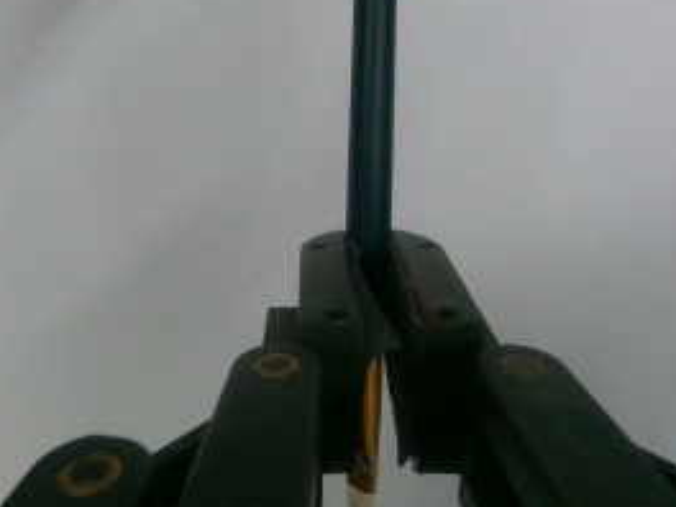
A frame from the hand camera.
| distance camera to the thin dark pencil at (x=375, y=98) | 10 centimetres |
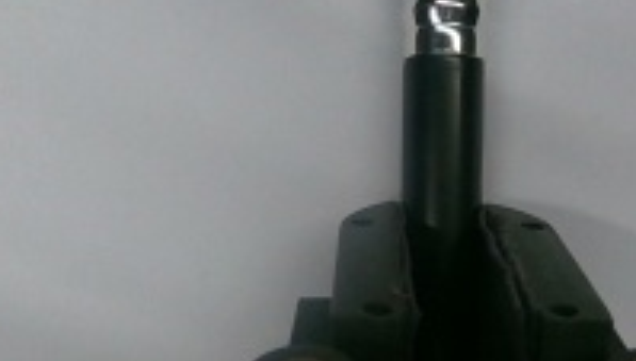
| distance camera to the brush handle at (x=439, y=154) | 9 centimetres |
